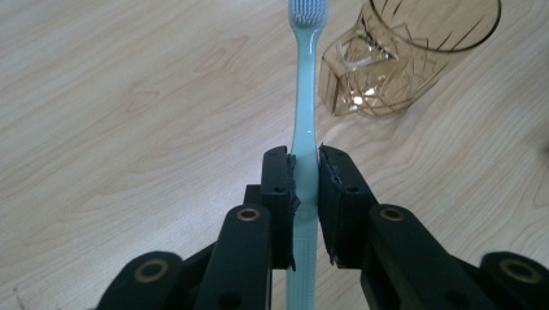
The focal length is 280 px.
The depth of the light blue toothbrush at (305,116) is 10.0 cm.
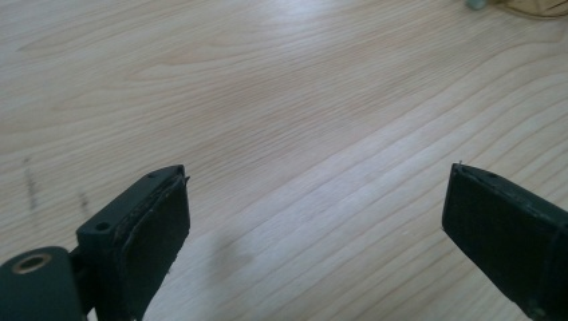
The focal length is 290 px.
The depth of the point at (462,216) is 8.6 cm.
